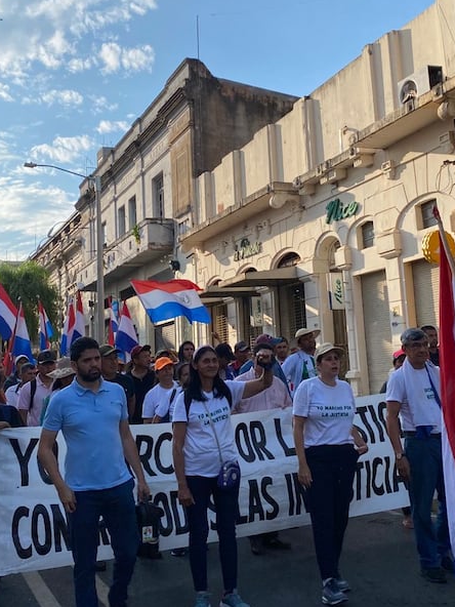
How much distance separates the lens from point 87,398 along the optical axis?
16.2 ft

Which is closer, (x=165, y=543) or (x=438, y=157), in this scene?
(x=165, y=543)

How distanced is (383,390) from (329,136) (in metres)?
9.83

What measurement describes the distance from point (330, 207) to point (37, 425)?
10676mm

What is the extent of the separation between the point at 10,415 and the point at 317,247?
41.3 feet

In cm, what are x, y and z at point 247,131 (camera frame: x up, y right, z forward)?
(624, 73, 2684)

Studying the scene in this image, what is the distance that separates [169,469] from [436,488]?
2244 mm

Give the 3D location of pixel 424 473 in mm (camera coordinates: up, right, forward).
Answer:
(-1333, 1560, 5979)

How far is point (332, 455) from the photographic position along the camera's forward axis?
5.43 metres

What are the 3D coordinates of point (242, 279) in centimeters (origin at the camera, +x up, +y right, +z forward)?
(61, 38, 1872)

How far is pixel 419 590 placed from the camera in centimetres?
550

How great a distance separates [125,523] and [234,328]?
17.9 m

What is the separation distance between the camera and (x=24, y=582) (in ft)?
21.2

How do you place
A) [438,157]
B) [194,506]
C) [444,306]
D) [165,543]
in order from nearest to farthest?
[444,306] → [194,506] → [165,543] → [438,157]

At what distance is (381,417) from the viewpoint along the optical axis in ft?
23.9

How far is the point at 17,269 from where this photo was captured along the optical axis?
145 feet

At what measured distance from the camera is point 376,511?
7.00 metres

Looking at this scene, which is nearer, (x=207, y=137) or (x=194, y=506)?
(x=194, y=506)

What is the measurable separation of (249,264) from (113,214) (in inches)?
583

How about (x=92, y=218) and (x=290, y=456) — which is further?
(x=92, y=218)

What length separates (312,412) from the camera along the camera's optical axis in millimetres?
5441

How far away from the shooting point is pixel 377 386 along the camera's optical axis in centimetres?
1630

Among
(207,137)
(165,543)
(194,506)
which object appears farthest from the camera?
(207,137)
